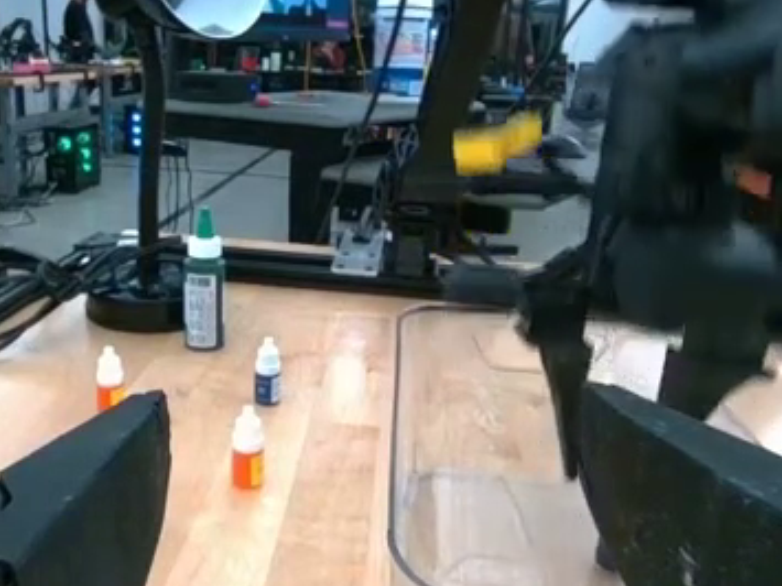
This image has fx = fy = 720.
> from the fingertips, is the tiny orange bottle at column 111, row 369 under 0.9 metres away
yes
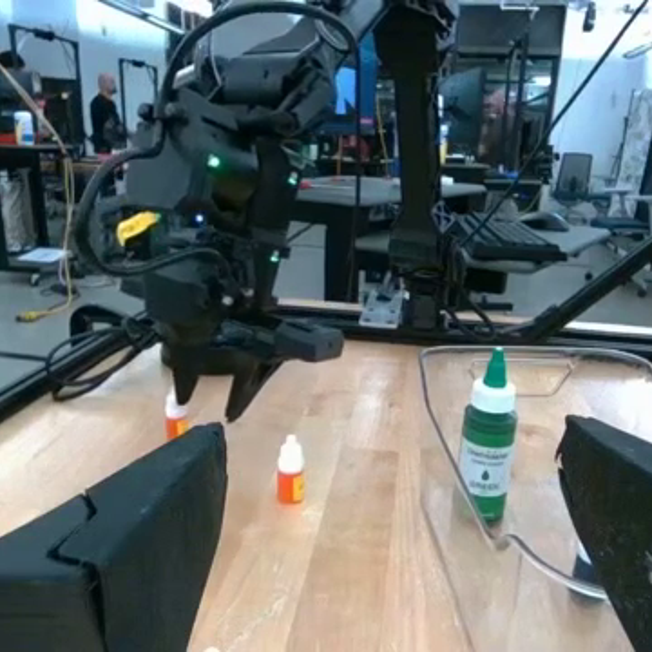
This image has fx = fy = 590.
> from the fingertips, is the green-tipped bottle at column 488, row 422 under 0.13 metres away
no
